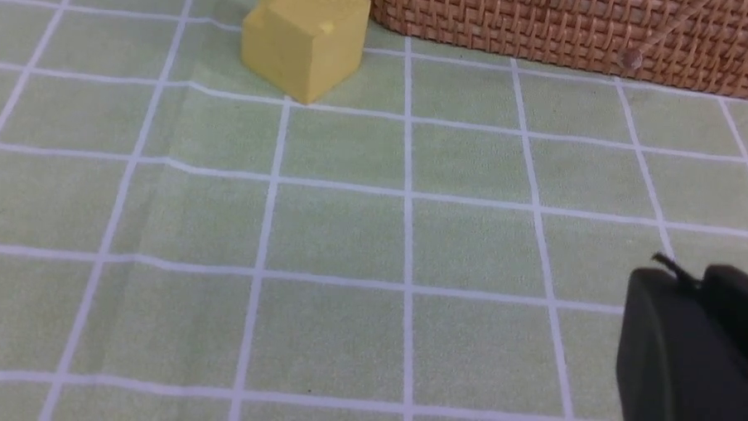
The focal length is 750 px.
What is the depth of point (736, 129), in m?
0.336
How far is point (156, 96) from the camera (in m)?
0.291
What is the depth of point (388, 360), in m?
0.231
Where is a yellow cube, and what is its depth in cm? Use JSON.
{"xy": [306, 31], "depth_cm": 27.9}
